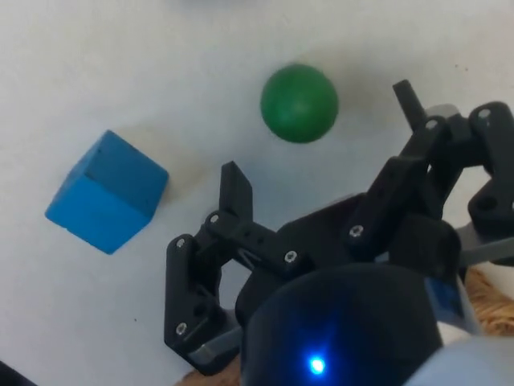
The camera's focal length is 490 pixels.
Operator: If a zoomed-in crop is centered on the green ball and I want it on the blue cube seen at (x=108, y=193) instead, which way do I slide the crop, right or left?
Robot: left
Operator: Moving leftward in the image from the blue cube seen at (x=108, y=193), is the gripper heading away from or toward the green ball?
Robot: away from
